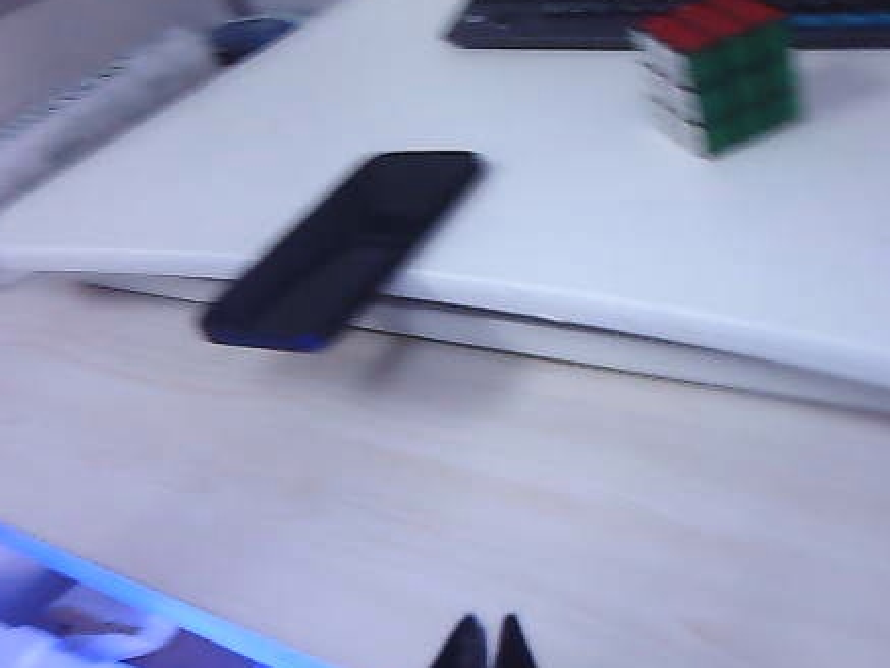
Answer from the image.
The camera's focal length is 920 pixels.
[INFO] forward distance from fingertips along the gripper's pointing direction to the phone @ (300, 294): 30 cm
[INFO] the phone @ (300, 294) L/R of the gripper: left
